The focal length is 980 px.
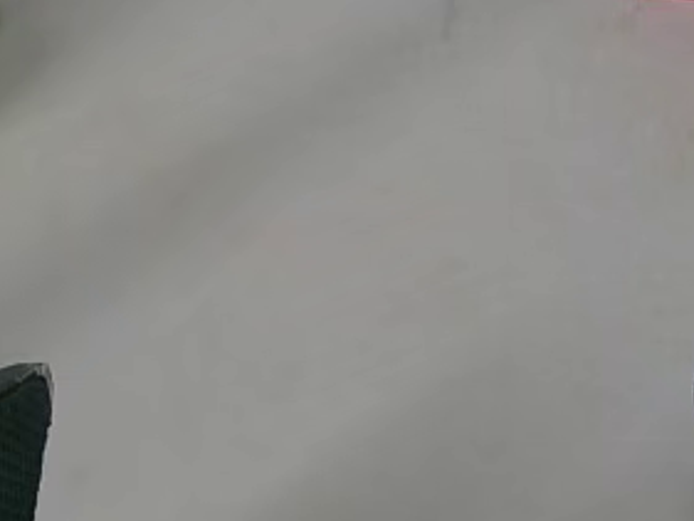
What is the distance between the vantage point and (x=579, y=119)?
0.616 ft

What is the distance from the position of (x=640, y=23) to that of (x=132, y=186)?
109 millimetres

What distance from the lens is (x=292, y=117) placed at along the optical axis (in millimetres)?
208

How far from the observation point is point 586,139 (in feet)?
0.603

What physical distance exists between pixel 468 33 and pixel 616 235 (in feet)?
0.216

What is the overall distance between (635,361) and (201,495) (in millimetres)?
70

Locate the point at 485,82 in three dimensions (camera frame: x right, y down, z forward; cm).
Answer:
(2.8, -3.6, 20.1)

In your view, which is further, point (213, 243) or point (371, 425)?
point (213, 243)

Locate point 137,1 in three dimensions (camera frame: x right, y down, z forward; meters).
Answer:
(-0.055, -0.068, 0.255)

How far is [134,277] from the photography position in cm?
19.0

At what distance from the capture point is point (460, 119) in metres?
0.195

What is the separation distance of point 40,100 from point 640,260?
14.9 cm

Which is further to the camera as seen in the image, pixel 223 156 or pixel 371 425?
pixel 223 156

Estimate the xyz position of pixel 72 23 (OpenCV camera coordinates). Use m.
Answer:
(-0.072, -0.062, 0.256)

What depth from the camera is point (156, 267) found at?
0.622 feet

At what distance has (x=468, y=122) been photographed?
19.4 centimetres

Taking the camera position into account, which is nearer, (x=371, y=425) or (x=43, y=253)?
(x=371, y=425)

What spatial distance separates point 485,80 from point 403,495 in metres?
0.093

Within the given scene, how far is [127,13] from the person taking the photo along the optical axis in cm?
25.3

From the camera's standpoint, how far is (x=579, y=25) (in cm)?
20.5

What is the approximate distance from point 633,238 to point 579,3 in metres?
0.066
